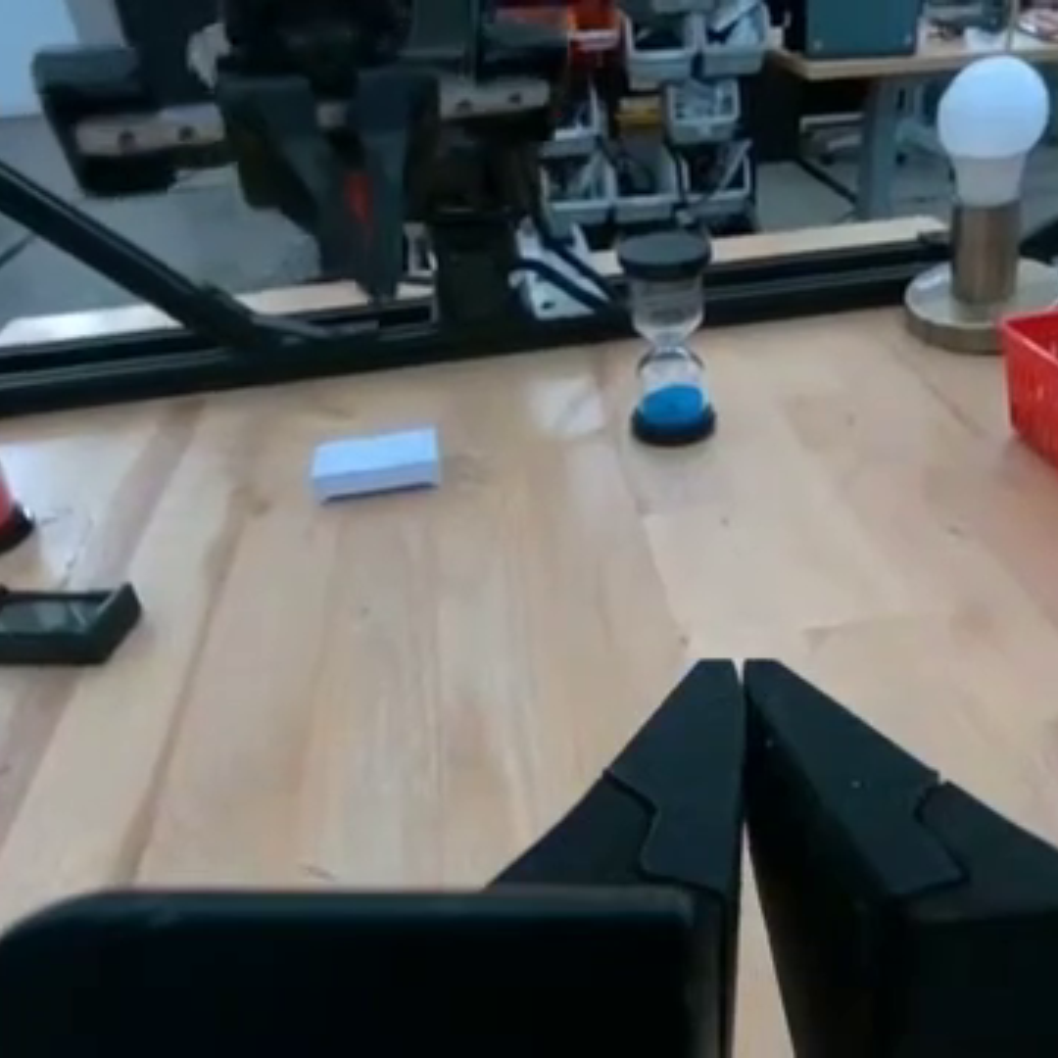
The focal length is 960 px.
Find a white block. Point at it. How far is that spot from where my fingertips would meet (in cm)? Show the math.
Where the fingertips would meet: at (733, 696), depth ≈ 10.9 cm
White block: at (386, 459), depth ≈ 47.3 cm
Ahead = object depth - fingertip depth = 47.3 - 10.9 = 36.4 cm
Right of the fingertips ≈ -13.7 cm
Down from the fingertips ≈ -5.6 cm
Straight-line distance = √(ahead² + right² + down²) = √(36.4² + (-13.7)² + (-5.6)²) = 39.3 cm
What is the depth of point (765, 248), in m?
0.721
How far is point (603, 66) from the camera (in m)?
2.011
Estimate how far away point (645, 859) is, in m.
0.062
